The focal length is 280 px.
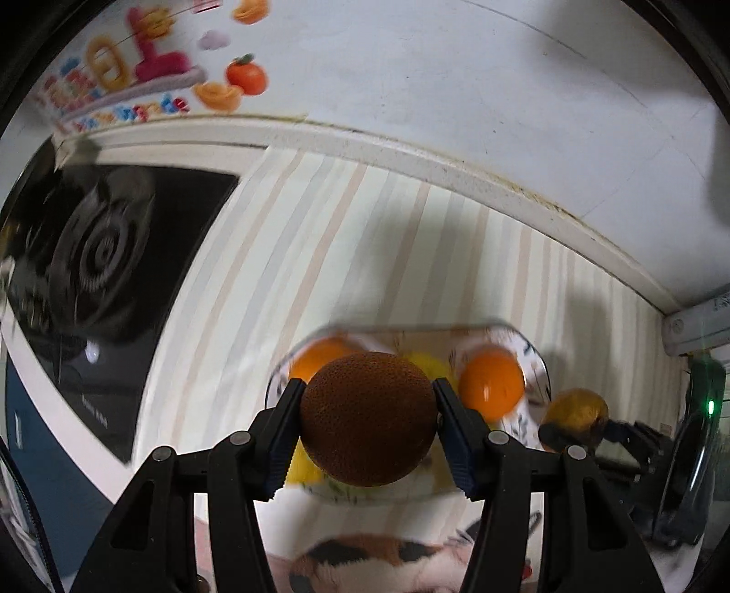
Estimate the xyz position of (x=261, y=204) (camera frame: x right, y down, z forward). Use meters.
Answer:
(-0.127, -0.128, 0.305)

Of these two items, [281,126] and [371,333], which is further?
[281,126]

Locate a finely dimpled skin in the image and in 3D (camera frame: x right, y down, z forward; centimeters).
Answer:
[367, 418], at (0.0, 3.4, 8.5)

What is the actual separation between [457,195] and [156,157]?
49.0cm

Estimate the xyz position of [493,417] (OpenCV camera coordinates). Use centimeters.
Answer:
(11.2, 9.5, 21.8)

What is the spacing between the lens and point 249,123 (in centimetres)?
29.2

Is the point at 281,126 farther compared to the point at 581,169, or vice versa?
the point at 281,126

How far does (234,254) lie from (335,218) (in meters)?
0.122

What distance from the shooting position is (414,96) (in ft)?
0.709

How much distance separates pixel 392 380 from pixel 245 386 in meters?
0.217

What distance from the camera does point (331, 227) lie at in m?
0.301

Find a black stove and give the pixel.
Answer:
(105, 255)

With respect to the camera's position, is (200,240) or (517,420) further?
(200,240)

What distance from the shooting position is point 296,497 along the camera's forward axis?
0.765 feet

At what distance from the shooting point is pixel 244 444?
0.070 m

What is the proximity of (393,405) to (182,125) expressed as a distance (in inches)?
19.31

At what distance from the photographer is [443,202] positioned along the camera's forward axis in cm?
31.6

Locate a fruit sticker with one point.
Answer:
(246,77)

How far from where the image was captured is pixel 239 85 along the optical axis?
23.5cm

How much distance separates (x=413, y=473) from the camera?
0.232m

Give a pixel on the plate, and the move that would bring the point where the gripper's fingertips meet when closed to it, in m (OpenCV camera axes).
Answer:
[538,365], offset (0.178, 0.022, 0.117)
